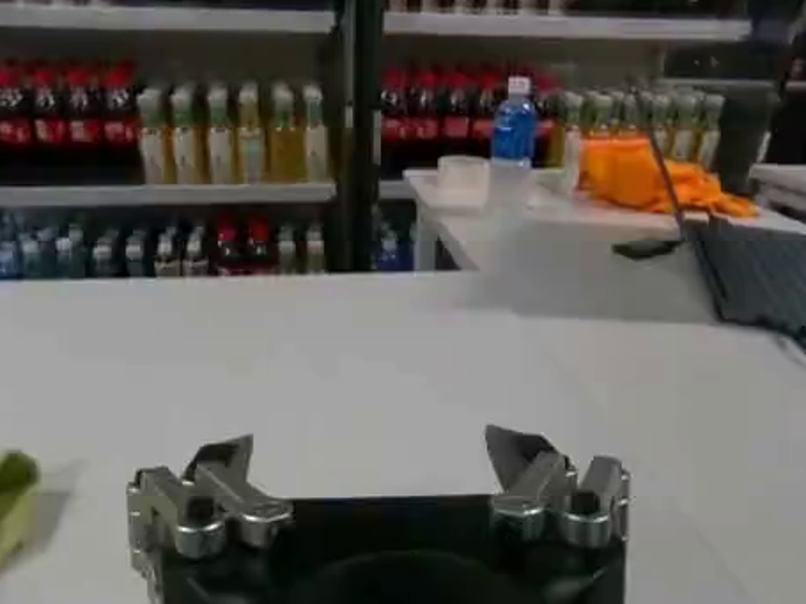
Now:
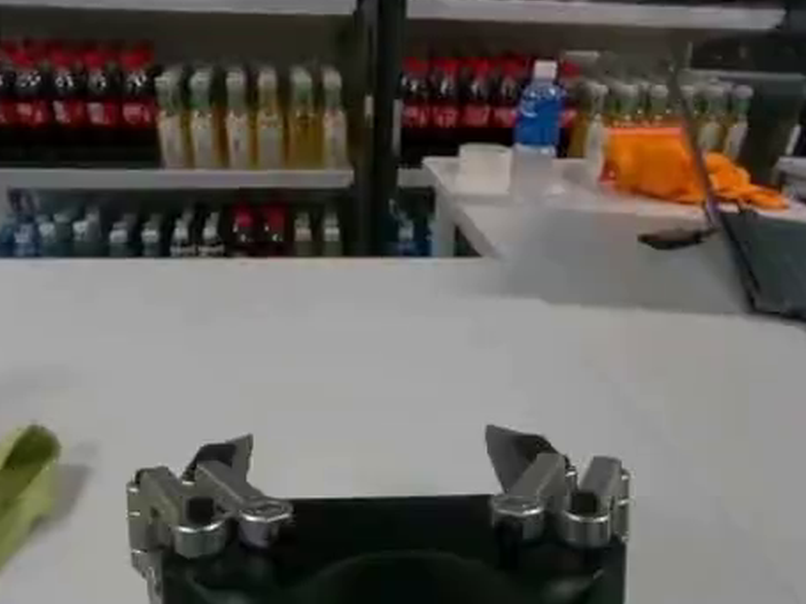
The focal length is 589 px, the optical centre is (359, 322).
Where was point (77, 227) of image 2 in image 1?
[59, 244]
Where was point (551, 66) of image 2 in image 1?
[524, 82]
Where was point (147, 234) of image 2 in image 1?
[131, 250]
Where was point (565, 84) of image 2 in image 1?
[542, 96]
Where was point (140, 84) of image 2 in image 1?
[122, 101]
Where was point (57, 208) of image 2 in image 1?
[40, 225]
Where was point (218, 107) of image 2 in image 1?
[201, 123]
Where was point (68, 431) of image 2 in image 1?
[48, 455]
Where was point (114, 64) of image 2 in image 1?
[96, 82]
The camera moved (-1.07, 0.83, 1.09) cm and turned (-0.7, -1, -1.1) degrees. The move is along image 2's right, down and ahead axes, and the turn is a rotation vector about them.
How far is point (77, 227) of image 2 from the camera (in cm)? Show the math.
Match in image 1: (59, 244)
Lens distortion: small
Without the rotation = (59, 244) rotated by (0.7, 1, 1.1) degrees = (73, 232)
Parallax in y = 232 - 227 = 5 px, too small to triangulate
Estimated depth ~ 135.3 cm
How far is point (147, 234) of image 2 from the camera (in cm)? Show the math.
Match in image 1: (131, 250)
Lens distortion: small
Without the rotation = (131, 250) rotated by (0.7, 1, 1.1) degrees = (144, 239)
Parallax in y = 239 - 234 = 5 px, too small to triangulate
Estimated depth ~ 138.0 cm
